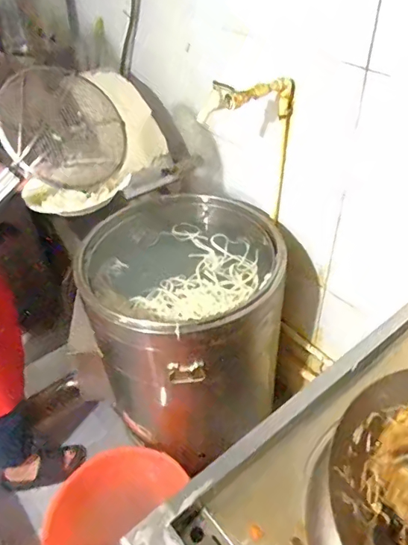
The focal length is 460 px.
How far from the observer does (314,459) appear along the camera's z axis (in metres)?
0.780

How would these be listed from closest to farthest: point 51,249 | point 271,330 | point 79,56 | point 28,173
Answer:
point 28,173
point 271,330
point 51,249
point 79,56

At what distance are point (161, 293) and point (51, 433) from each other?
2.544 ft

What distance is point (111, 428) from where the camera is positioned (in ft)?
5.423

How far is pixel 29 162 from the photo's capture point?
878 millimetres

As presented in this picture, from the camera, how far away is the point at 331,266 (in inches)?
48.81

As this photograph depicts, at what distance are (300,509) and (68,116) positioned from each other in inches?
31.88

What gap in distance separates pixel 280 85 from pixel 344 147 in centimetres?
20.5

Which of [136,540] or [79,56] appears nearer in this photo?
[136,540]

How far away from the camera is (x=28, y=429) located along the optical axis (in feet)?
5.118

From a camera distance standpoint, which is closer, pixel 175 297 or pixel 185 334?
pixel 185 334

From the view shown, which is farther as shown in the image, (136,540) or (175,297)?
(175,297)

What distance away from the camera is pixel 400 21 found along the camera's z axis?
845mm

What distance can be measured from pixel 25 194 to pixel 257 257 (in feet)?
2.046

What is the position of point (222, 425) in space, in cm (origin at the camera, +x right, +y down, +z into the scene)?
(5.3, 43.6, 130.4)

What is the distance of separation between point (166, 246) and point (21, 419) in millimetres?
771

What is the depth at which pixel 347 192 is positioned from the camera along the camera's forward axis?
1088mm

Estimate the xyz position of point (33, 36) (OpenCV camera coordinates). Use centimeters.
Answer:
(-57.3, -79.1, 155.5)

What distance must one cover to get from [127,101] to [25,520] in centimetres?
142.1

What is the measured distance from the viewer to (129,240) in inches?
53.69

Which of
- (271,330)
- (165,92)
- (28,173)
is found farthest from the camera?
(165,92)

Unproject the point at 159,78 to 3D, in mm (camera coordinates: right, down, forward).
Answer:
(-141, -625, 1477)

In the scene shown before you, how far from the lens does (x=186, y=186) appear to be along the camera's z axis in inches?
59.12
